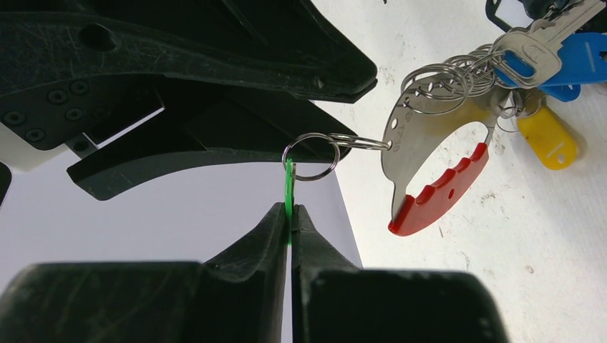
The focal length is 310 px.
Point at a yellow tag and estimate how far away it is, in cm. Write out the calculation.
Location: (545, 132)
Edge pixels: (532, 115), (568, 166)
Apparent span = √((568 − 532)² + (166 − 115)²) = 62 px
Actual span ≈ 3.6 cm
Distance from the camera = focal length × actual span ÷ apparent span = 310 × 3.6 ÷ 62 = 18.0 cm
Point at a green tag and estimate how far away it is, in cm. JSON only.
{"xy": [289, 163], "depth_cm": 12.9}
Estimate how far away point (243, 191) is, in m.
0.701
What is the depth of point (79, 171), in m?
0.128
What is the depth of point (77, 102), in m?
0.118
